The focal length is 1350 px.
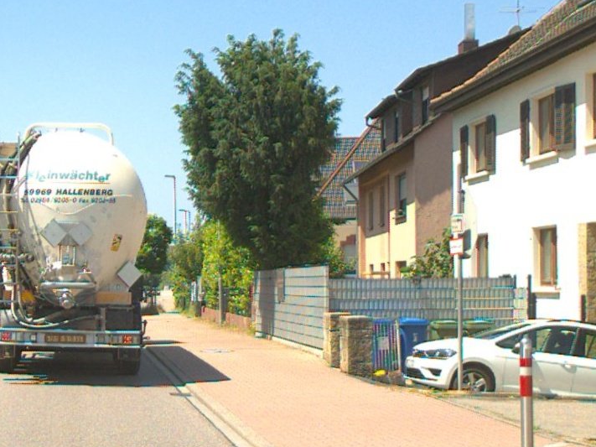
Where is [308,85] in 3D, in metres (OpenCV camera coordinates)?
(0.23, -3.21, 33.59)

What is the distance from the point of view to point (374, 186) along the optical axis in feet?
178

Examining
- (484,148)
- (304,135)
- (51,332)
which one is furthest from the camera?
(484,148)

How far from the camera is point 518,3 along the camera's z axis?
52.8 m

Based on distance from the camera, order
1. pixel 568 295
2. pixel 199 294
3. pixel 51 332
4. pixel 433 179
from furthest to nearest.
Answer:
pixel 199 294
pixel 433 179
pixel 568 295
pixel 51 332

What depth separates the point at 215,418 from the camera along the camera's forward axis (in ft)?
52.0

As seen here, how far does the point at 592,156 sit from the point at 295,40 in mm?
9376

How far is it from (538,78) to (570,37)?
3175 mm

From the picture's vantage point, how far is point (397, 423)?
14578 millimetres

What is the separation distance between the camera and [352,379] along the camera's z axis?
72.9ft

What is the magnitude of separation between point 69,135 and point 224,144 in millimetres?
13495

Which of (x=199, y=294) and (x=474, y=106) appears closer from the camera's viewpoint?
(x=474, y=106)

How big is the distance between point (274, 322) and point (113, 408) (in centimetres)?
1828

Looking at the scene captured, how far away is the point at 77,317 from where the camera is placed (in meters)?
20.5

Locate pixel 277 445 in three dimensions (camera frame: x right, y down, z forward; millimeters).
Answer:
(-192, 1992, 12740)

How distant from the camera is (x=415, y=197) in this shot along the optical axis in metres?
42.8

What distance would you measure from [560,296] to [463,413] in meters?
13.8

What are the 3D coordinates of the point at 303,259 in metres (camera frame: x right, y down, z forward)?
(0.12, 0.87, 34.91)

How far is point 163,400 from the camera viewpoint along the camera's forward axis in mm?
18095

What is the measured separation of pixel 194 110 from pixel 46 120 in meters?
13.8

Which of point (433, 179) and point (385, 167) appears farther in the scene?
point (385, 167)

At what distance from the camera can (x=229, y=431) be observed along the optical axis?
47.1 feet

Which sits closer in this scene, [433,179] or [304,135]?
[304,135]
